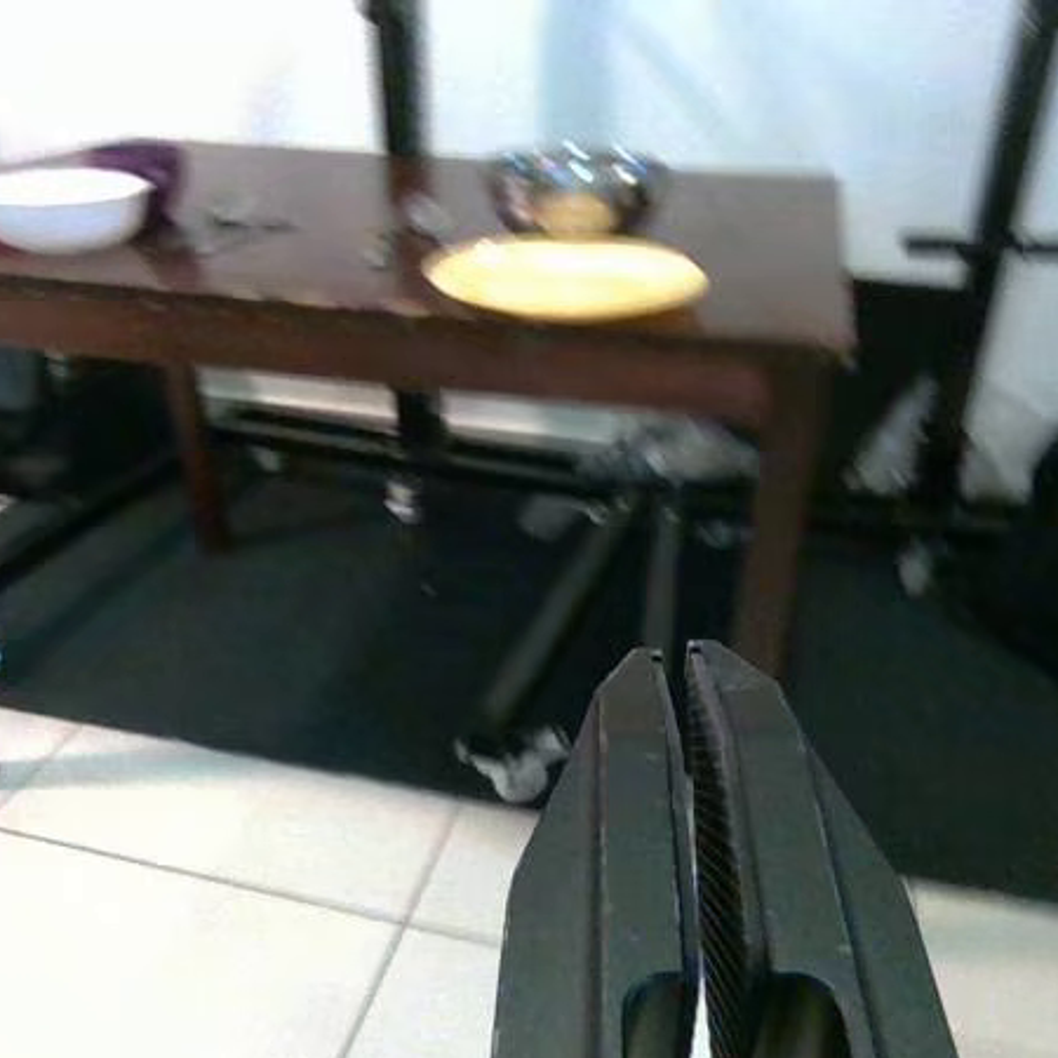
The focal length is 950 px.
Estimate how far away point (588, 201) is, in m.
0.724
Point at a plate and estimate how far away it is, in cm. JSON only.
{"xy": [527, 276], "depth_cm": 66.8}
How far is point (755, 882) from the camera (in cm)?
7.2
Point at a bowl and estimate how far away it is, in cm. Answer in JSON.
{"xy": [36, 210], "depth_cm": 74.7}
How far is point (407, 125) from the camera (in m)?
1.328
